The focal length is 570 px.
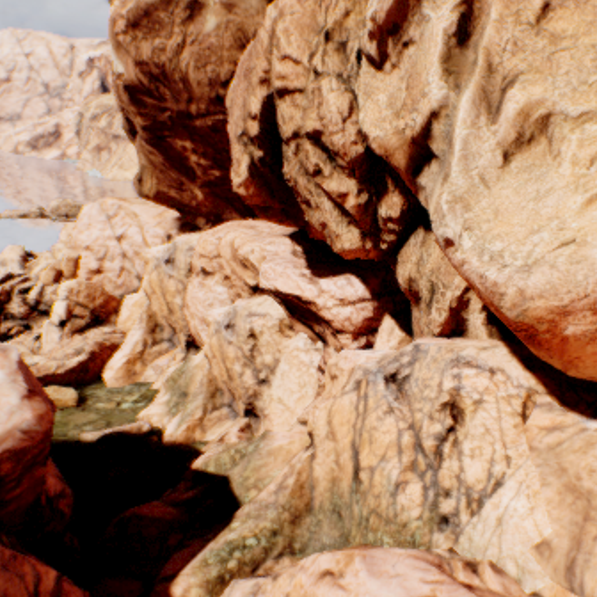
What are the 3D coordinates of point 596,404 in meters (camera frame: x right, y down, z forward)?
(8.04, 2.85, 14.08)

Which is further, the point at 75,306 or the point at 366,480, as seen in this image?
the point at 75,306

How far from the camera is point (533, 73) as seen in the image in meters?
13.7

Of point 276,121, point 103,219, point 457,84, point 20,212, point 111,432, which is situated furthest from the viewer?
point 20,212

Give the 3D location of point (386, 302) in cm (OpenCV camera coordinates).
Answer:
(397, 25, 2459)

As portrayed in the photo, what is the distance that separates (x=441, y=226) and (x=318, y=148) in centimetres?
707

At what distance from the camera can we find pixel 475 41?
14.6 m

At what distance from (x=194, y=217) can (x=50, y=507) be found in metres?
24.8

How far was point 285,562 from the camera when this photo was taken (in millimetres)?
16738

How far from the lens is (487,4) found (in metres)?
14.5

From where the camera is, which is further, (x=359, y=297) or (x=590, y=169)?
(x=359, y=297)

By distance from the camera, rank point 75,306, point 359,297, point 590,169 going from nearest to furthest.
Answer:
1. point 590,169
2. point 359,297
3. point 75,306

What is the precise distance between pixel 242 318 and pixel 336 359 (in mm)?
10050

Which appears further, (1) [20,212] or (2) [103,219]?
(1) [20,212]

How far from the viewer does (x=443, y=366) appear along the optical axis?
15558mm

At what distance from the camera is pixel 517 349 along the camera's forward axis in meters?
16.0

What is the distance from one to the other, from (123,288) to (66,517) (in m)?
30.6

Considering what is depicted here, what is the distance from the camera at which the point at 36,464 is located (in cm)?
1456

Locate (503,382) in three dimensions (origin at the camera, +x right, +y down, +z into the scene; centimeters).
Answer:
(564, 232, 1469)

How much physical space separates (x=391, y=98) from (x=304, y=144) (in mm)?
4146

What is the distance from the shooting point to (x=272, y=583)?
540 inches

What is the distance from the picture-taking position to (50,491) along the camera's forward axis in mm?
16780

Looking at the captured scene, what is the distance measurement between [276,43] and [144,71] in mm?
14616
